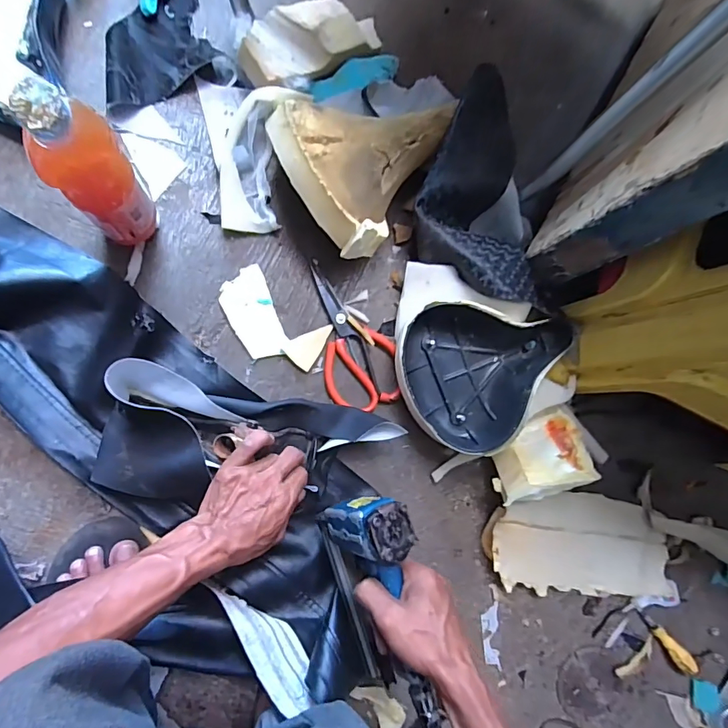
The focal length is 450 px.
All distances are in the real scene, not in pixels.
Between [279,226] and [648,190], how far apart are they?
1.177 feet

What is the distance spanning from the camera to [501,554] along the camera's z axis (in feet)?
1.887

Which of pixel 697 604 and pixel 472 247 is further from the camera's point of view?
pixel 697 604

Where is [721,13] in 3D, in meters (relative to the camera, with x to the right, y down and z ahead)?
(0.262, -0.260, 0.403)

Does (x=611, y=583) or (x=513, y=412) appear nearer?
(x=513, y=412)

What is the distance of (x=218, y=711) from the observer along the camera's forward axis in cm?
50.2

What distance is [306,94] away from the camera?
541mm

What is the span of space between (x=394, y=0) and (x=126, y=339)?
541 mm

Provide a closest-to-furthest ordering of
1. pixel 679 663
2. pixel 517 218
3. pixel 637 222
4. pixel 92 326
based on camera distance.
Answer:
pixel 637 222 → pixel 92 326 → pixel 517 218 → pixel 679 663

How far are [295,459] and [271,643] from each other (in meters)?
0.194

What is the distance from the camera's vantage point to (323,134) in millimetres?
494

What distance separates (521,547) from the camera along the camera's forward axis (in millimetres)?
585

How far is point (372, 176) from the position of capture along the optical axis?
0.516 metres

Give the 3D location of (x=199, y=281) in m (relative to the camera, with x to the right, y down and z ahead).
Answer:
(-0.201, -0.098, 0.531)

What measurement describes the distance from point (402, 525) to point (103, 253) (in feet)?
1.471

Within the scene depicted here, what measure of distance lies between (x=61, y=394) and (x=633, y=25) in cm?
86.8

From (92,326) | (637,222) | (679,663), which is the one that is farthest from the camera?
(679,663)

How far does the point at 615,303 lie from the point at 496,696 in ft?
1.679

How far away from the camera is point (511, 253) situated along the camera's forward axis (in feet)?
1.808

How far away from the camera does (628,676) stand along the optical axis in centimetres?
63.6

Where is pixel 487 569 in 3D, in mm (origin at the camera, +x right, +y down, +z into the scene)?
(156, 271, 597)

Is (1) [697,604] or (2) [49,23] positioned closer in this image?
(2) [49,23]

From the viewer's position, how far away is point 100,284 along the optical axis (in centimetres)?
49.6
